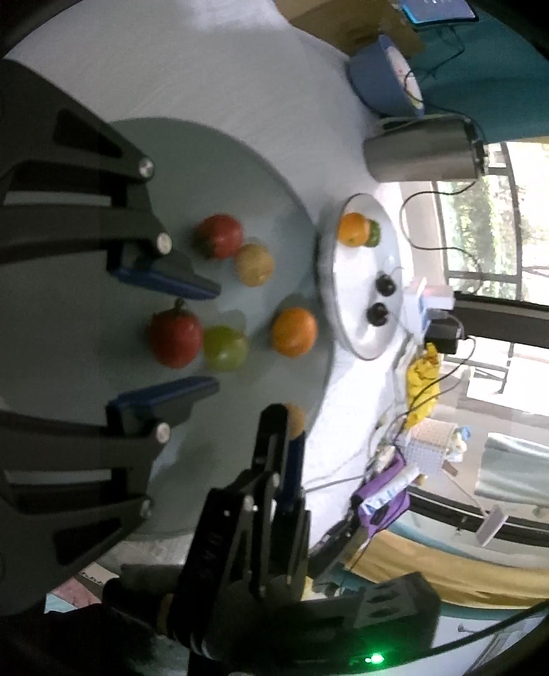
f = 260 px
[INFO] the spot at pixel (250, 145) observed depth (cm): 16.1
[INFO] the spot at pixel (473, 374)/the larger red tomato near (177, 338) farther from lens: spot at pixel (473, 374)
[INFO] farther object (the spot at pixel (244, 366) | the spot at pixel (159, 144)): spot at pixel (244, 366)
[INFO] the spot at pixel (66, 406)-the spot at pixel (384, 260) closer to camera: spot at pixel (66, 406)
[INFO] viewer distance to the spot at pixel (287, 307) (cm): 21.0
